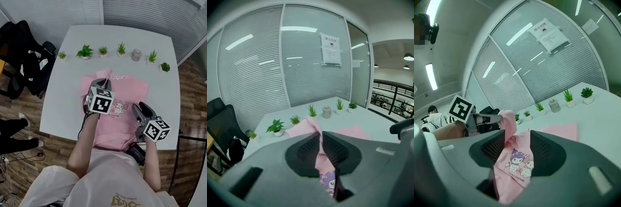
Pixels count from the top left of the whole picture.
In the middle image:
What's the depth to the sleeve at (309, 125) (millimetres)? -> ~117 mm.
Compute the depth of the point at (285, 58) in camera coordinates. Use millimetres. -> ~608 mm.
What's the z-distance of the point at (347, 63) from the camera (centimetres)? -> ~81 cm.
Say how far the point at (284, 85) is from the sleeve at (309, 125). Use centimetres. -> ~70 cm.
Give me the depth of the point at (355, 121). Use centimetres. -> ~35 cm.
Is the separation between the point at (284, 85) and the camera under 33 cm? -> No.
